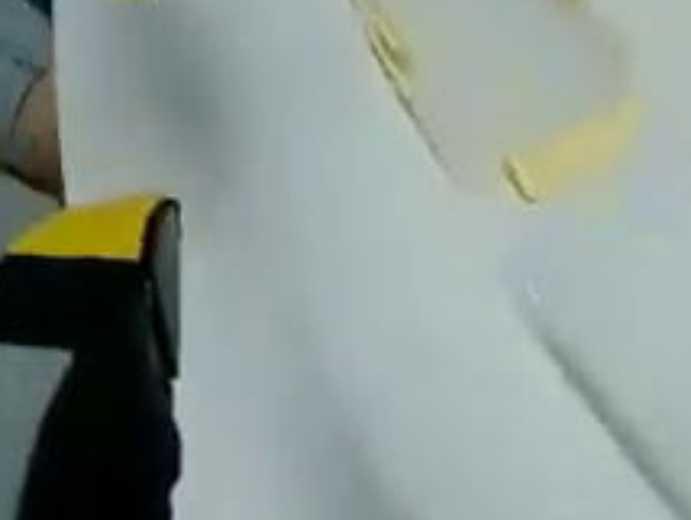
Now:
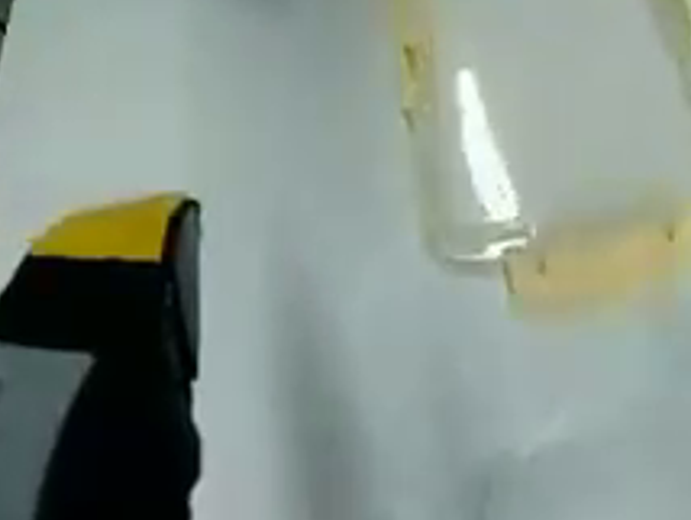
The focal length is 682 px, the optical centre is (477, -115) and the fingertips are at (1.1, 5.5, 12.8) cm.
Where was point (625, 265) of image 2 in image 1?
[577, 153]
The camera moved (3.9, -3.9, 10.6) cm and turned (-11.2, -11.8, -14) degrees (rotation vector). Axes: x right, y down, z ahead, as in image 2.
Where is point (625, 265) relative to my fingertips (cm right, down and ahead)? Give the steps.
In image 1: (577, 153)
Lens distortion: too large to triangulate
Estimated depth ~ 19.1 cm
Right of the camera ~ 4.8 cm
Down from the camera ~ 12.2 cm
From the fingertips = (right, down, depth) - fingertips = (4.8, 12.2, 19.1) - (1.1, 5.5, 12.8) = (3.7, 6.7, 6.3) cm
Would closing now pinch that exact spot? no
